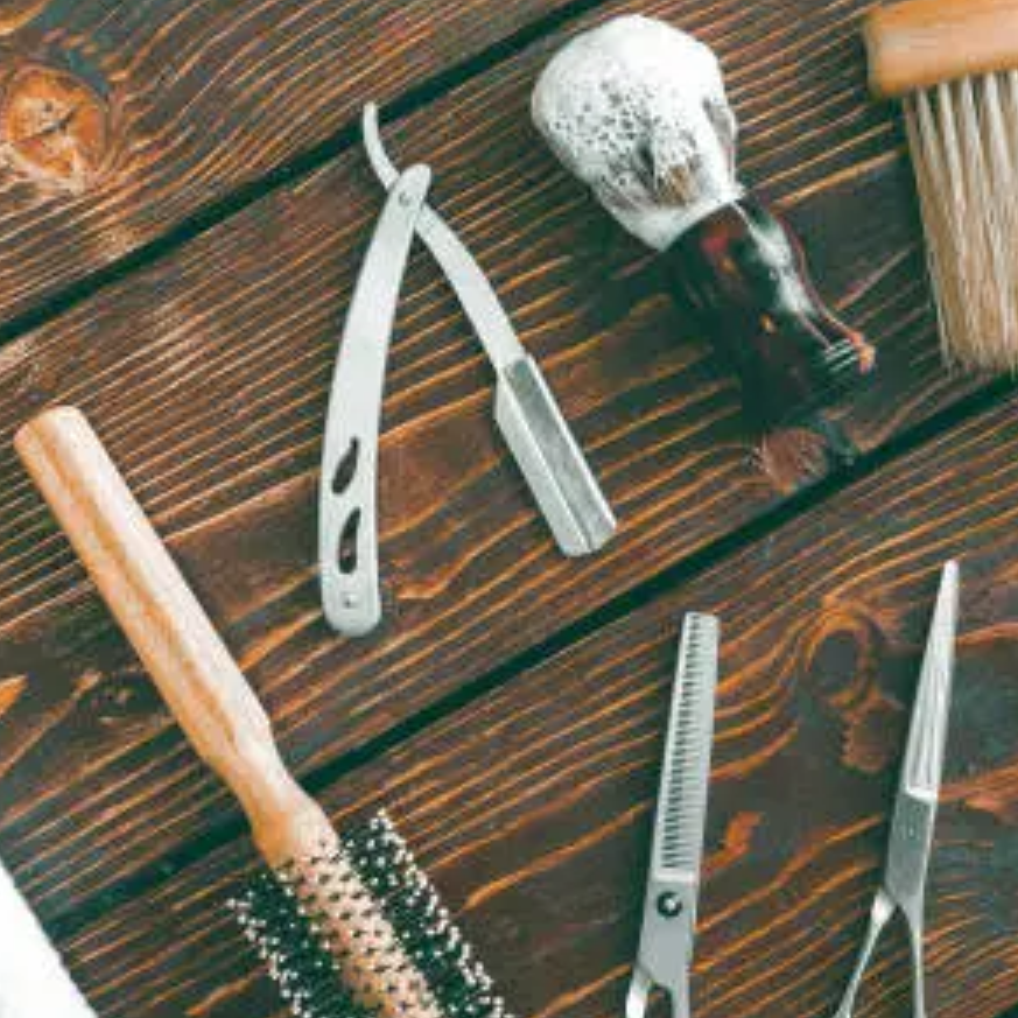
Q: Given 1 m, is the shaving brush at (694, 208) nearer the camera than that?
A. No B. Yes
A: B
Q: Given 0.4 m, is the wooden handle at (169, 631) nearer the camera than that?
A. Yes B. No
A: B
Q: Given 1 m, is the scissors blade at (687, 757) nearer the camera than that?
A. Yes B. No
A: A
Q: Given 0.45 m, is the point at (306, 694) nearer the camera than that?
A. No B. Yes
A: A
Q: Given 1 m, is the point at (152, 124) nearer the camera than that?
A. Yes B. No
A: A
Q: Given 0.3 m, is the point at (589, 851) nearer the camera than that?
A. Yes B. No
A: B
